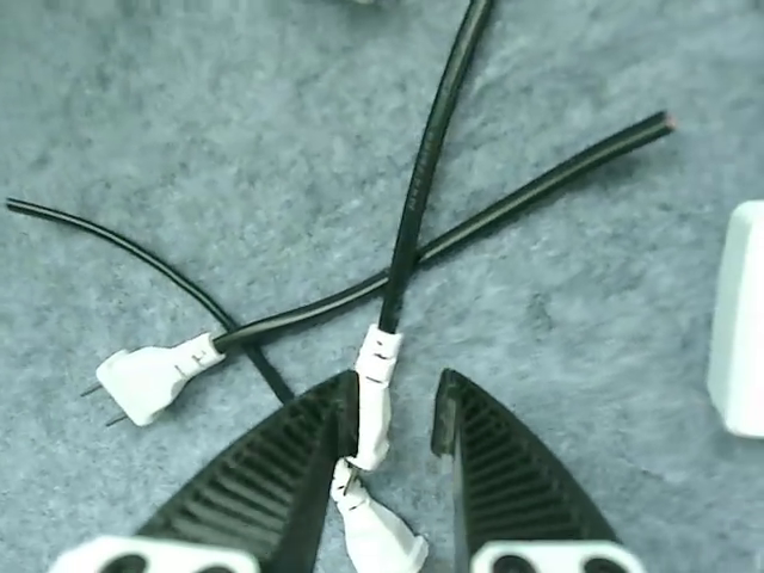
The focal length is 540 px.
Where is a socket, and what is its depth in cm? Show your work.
Location: (741, 322)
Edge pixels: (735, 208), (735, 435)
Size in the image = 435 - 208 = 227 px
Physical size ≈ 4.8 cm
Depth = focal length * physical size / size in the image = 540 * 4.8 / 227 = 11.4 cm
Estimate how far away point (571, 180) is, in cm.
11.9
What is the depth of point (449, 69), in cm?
12.1
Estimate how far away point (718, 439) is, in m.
0.132
